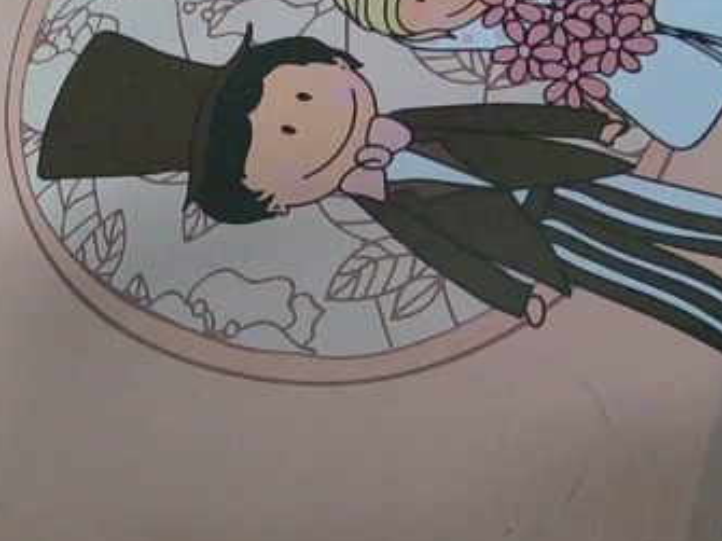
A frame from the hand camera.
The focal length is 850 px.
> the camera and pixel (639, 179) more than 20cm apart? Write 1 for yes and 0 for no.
0
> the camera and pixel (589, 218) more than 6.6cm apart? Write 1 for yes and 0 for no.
1
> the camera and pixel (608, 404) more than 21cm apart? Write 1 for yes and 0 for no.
0
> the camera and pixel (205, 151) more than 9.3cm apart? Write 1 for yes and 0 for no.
1
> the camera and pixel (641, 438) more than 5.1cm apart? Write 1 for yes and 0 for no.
1
